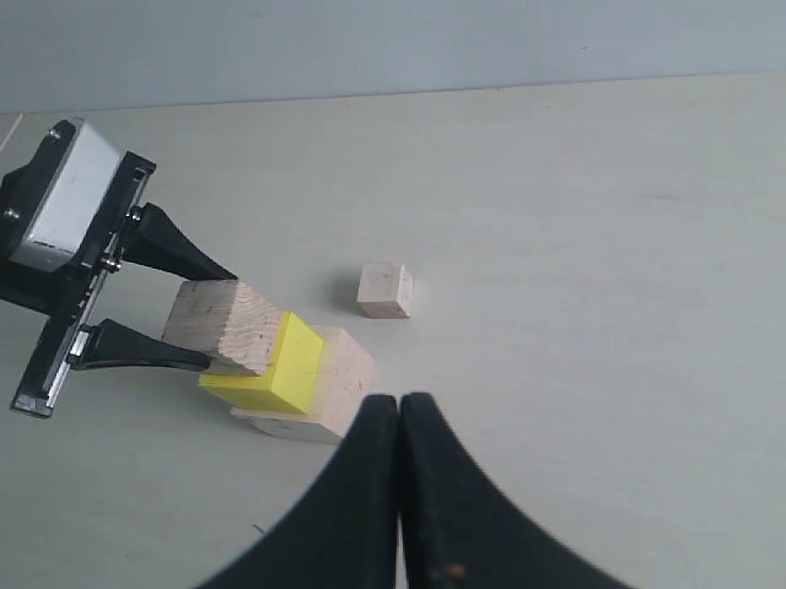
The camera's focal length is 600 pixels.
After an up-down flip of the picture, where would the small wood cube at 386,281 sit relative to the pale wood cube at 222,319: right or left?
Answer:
Right.
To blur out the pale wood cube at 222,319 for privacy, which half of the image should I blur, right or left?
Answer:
Left.
